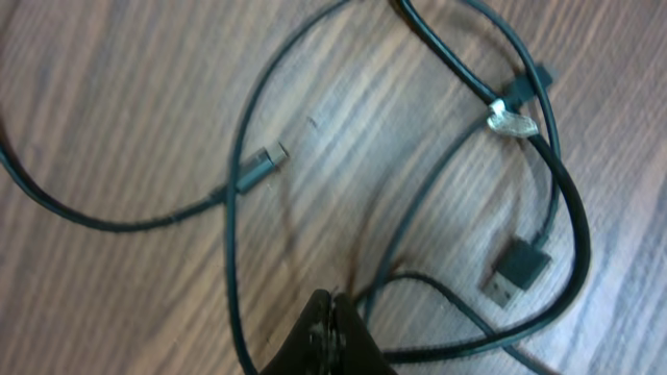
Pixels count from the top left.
**Question:** How far do the arm's fingertips sit from the plug at pixel (522, 261)?
**Answer:** approx. 9.3 cm

